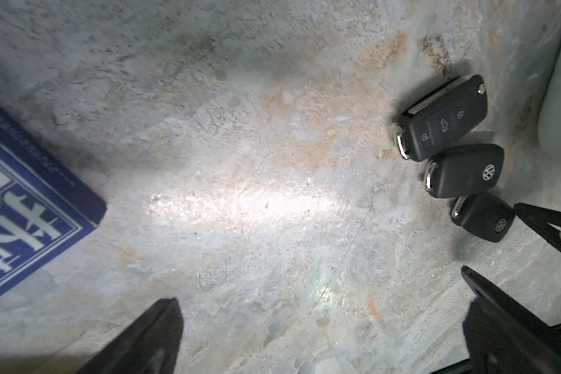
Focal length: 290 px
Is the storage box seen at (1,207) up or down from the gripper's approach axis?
up
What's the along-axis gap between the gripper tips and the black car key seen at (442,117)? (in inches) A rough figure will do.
4 in
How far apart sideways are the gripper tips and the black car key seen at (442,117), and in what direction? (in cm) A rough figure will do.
right 7 cm
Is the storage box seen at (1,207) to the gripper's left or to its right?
left
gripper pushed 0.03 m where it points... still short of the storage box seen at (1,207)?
no
